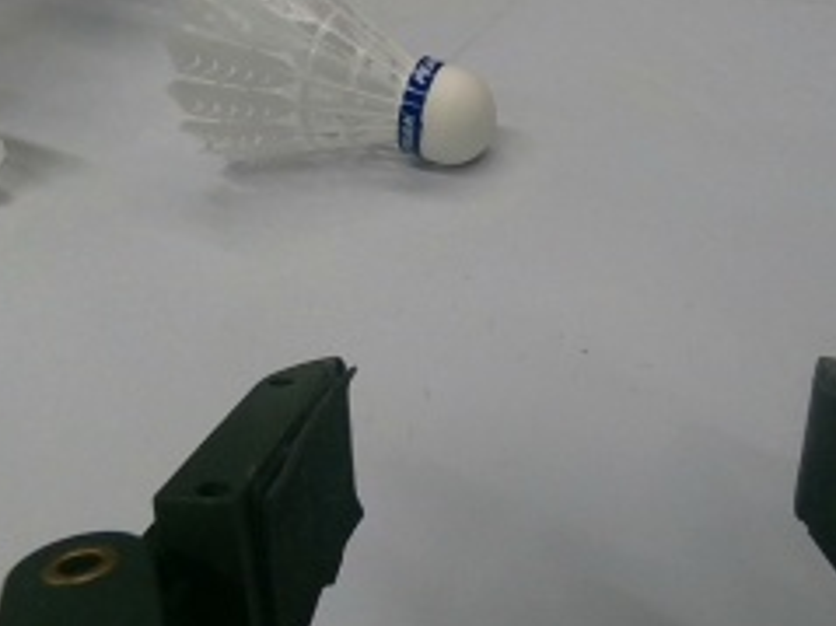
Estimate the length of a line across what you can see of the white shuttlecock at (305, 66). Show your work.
True size ≈ 7.1 cm
Edge pixels: (176, 64), (459, 69)
Size in pixels = sqrt((459 - 176)^2 + (69 - 64)^2) = 283 px
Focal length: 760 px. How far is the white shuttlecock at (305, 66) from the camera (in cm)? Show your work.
Distance from the camera = focal length * true size / size in pixels = 760 * 7.1 / 283 = 19.1 cm
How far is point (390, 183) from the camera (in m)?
0.215
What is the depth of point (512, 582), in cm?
13.3
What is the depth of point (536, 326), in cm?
17.3
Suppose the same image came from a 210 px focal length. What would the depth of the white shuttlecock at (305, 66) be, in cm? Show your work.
Distance from the camera = focal length * true size / size in pixels = 210 * 7.1 / 283 = 5.3 cm
